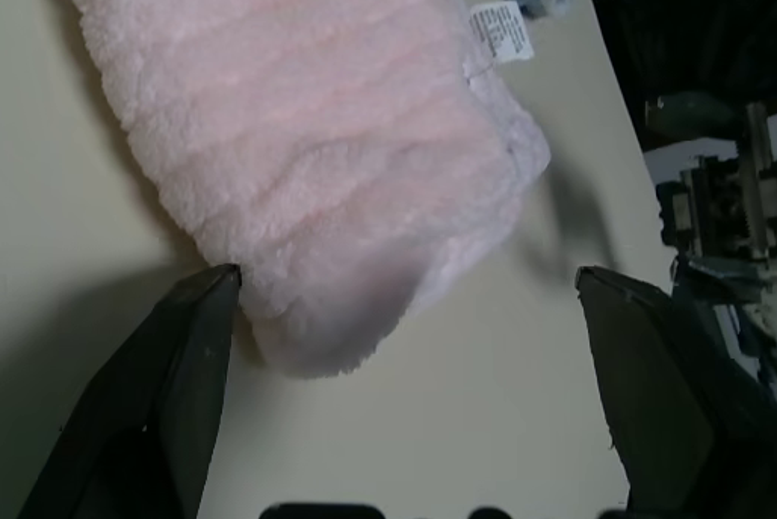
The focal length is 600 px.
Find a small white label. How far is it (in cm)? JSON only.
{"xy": [498, 24], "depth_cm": 23.9}
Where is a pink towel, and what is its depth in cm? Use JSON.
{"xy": [324, 126], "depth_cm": 14.7}
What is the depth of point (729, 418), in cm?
7.5
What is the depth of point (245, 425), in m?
0.138
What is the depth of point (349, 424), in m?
0.166
